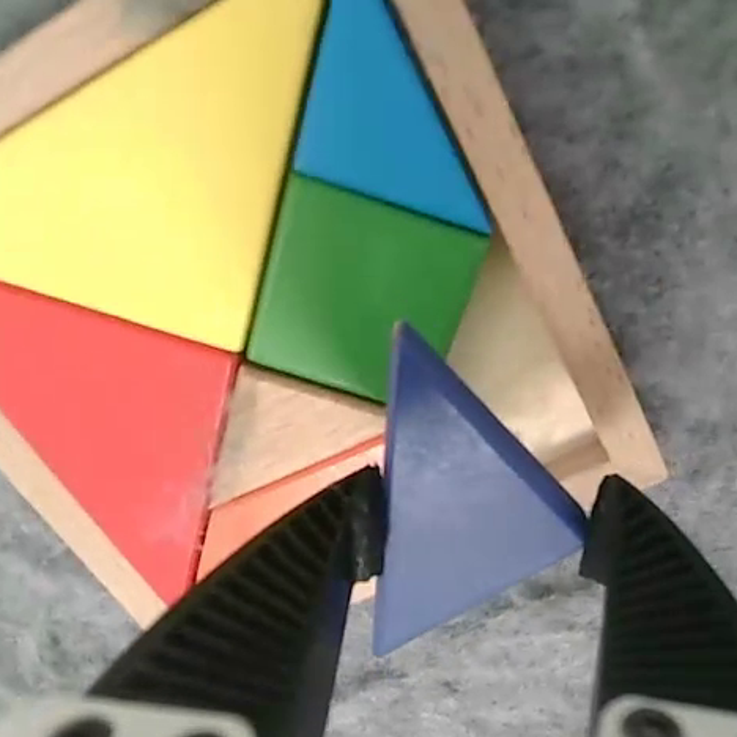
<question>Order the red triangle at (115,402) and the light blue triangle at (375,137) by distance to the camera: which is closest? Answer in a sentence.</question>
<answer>The closer one is the light blue triangle.</answer>
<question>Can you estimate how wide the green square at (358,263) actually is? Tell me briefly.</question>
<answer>1.5 inches or so.</answer>
